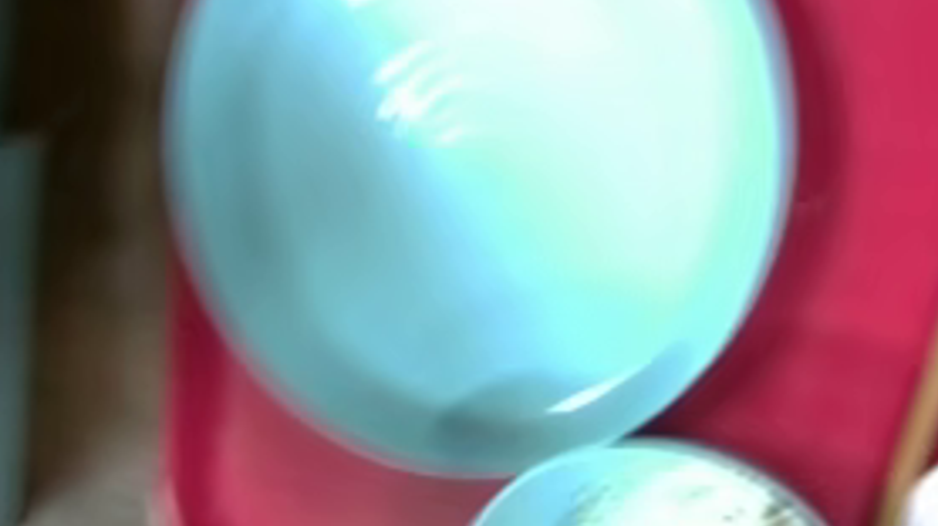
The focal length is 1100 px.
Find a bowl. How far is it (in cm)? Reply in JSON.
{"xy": [484, 92], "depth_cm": 31.9}
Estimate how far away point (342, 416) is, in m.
0.355
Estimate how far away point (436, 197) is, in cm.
33.3
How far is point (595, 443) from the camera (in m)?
0.323
